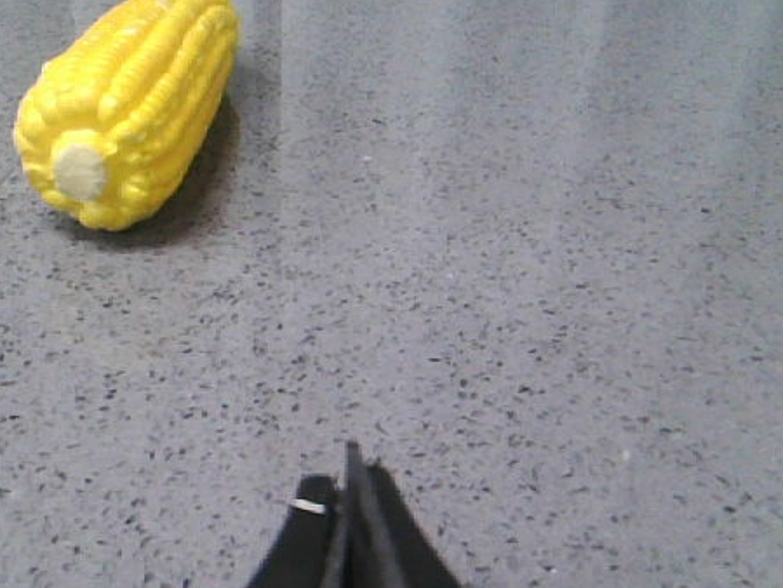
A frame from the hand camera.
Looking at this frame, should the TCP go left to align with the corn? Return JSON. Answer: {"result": true}
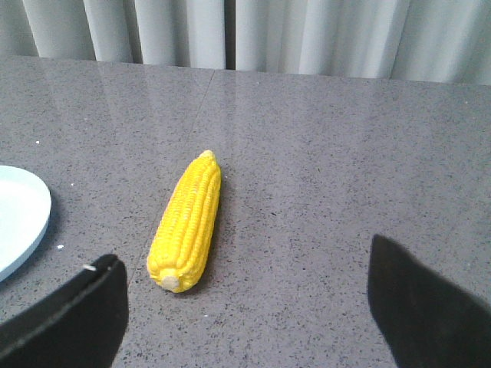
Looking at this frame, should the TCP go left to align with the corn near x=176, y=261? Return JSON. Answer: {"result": true}
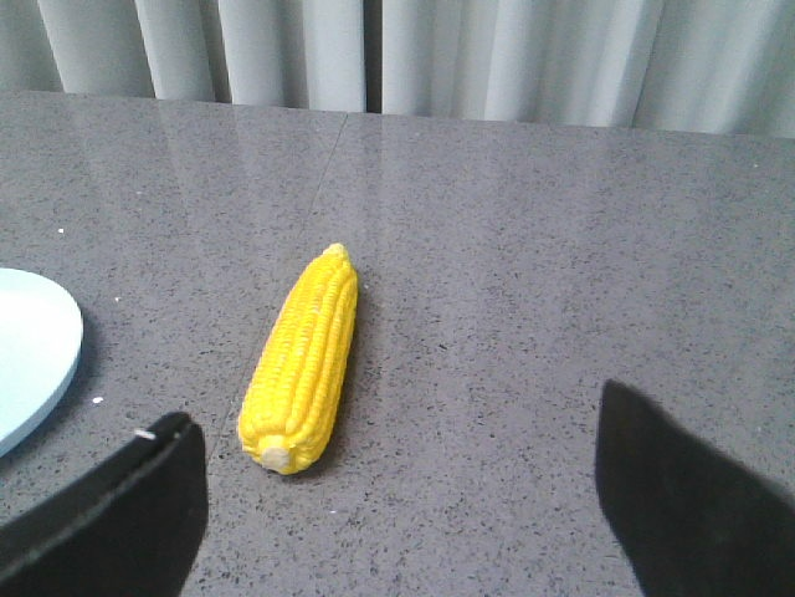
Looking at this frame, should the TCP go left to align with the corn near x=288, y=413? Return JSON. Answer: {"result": true}
